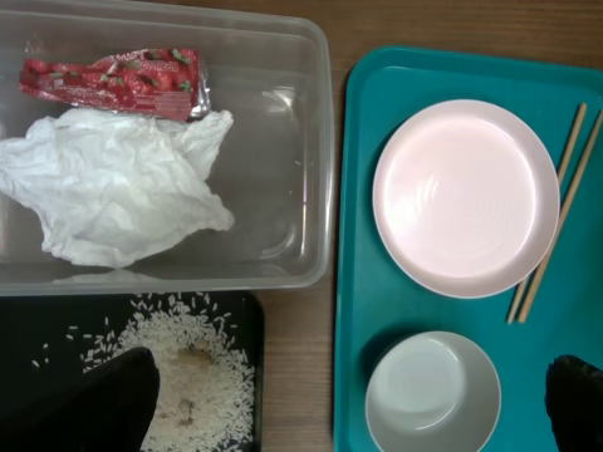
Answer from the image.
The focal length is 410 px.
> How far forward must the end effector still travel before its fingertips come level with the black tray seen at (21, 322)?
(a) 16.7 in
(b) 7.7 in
(b)
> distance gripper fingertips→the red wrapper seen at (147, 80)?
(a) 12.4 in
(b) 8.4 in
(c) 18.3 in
(a)
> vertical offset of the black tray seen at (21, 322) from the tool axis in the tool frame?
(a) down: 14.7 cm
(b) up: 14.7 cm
(a)
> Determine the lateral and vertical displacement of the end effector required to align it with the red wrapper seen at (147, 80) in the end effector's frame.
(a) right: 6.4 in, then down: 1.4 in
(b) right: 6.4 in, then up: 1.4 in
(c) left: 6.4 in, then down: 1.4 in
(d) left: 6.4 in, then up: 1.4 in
(d)
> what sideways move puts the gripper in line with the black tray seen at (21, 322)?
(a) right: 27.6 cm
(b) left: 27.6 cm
(b)
